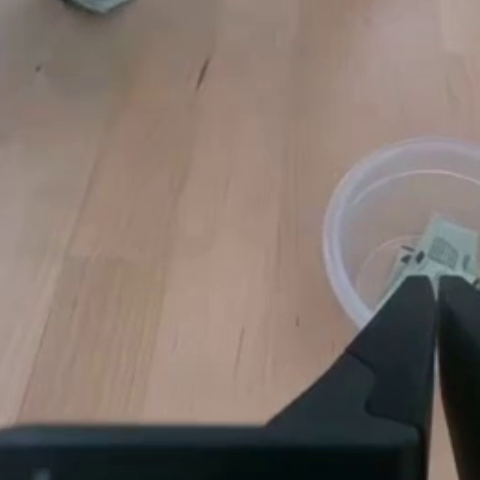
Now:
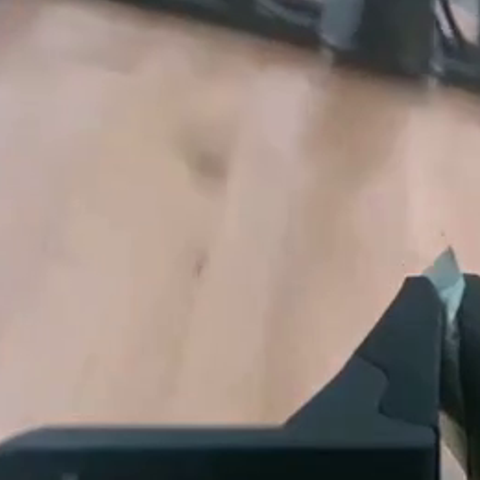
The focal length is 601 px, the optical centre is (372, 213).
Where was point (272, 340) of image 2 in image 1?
[289, 145]
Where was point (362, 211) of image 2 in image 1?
[384, 6]
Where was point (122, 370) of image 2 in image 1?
[130, 183]
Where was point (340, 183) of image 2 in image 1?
out of view
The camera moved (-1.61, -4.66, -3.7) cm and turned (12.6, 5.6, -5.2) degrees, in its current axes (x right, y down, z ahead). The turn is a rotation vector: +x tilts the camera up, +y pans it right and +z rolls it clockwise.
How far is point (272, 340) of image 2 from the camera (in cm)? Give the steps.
Same point in image 1: (289, 145)
Lens distortion: small
Without the rotation = (289, 145) rotated by (-12.6, -5.6, 5.2) degrees = (229, 267)
Parallax in y = 267 - 340 = -73 px
Pixels from centre = 267 - 213 = 54 px
Depth = (focal length · move down - pixels from centre · move ahead) / parallax = (601 · (-4.66) - 54 · (-3.7)) / (-73) = (-2800.66 - (-199.8)) / (-73) = -2600.86 / (-73) = 35.6 cm
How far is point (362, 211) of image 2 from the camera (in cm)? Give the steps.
Same point in image 1: (384, 6)
Lens distortion: small
Without the rotation = (384, 6) rotated by (-12.6, -5.6, 5.2) degrees = (338, 144)
Parallax in y = 144 - 211 = -67 px
Pixels from centre = 144 - 213 = -69 px
Depth = (focal length · move down - pixels from centre · move ahead) / parallax = (601 · (-4.66) - (-69) · (-3.7)) / (-67) = (-2800.66 - 255.3) / (-67) = -3055.96 / (-67) = 45.6 cm
